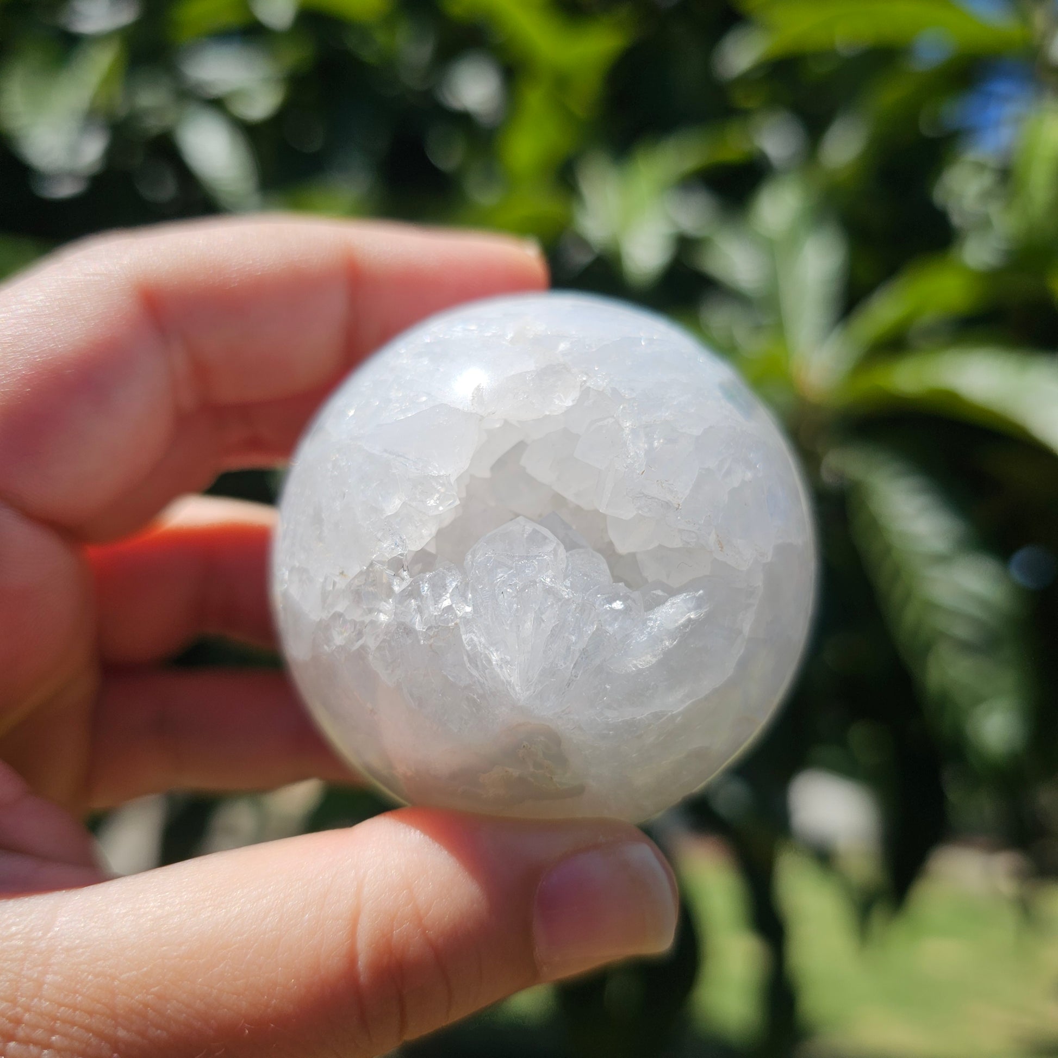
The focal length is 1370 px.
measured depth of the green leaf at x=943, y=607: 617 millimetres
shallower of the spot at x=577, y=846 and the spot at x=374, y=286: The spot at x=577, y=846
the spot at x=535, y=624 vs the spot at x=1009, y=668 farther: The spot at x=1009, y=668
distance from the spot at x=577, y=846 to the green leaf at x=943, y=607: 248 millimetres
